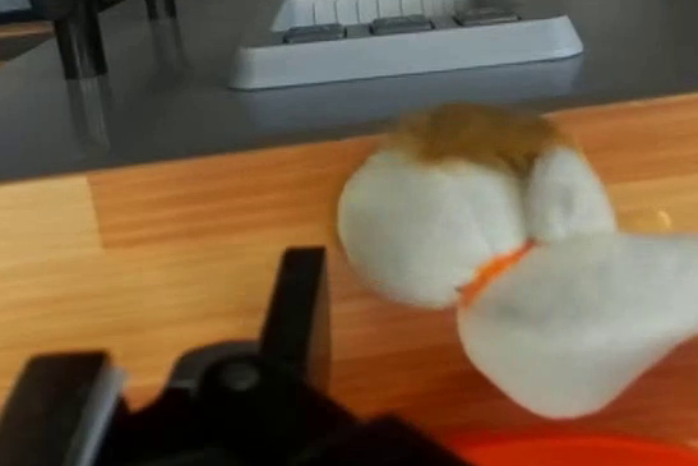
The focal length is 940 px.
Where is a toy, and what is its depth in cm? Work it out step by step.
Position in the image: (482, 238)
Edges: (374, 154), (668, 352)
Apparent size = √((668 − 374)² + (352 − 154)²) = 354 px
Real size ≈ 6.1 cm
Depth = focal length × real size / apparent size = 940 × 6.1 / 354 = 16.2 cm
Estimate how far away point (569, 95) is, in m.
0.191
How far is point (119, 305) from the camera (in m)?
0.185
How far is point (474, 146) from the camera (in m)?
0.158
